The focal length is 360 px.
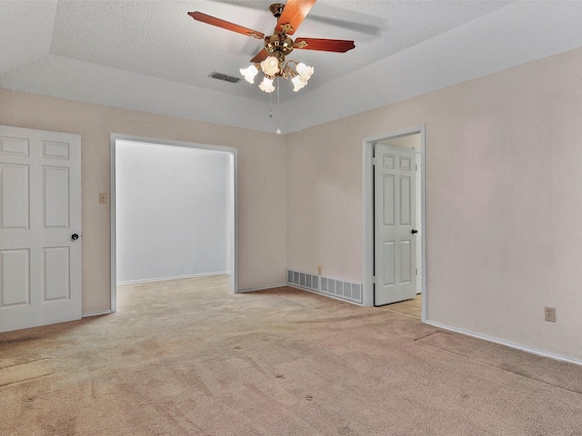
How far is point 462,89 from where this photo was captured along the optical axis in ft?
11.7

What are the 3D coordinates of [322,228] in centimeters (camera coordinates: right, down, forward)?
(47, 15, 532)

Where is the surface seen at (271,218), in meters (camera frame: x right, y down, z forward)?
(-0.31, 0.00, 5.84)

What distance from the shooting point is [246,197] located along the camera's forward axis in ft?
18.4

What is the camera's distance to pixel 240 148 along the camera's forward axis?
218 inches

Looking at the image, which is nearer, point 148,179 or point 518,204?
point 518,204

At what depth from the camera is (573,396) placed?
2.30 metres

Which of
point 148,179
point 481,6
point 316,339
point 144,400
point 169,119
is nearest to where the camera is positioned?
point 144,400

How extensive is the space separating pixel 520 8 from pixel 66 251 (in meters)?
4.92

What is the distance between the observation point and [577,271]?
279 cm

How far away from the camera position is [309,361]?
293 centimetres

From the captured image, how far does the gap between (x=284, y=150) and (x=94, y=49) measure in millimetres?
2993

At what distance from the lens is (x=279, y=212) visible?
5.93 m

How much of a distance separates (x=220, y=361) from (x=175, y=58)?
3.14 meters

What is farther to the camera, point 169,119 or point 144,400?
point 169,119

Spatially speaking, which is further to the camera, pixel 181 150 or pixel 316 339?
pixel 181 150

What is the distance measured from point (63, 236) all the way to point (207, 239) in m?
3.27

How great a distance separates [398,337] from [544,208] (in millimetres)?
1710

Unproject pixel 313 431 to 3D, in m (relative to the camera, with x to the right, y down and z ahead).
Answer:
(0.13, 1.17, 1.99)

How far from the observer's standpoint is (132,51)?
12.5 feet

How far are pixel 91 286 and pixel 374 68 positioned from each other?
4146 mm

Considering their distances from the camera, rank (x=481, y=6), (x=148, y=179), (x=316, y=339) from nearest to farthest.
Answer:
1. (x=481, y=6)
2. (x=316, y=339)
3. (x=148, y=179)

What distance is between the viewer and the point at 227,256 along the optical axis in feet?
24.5
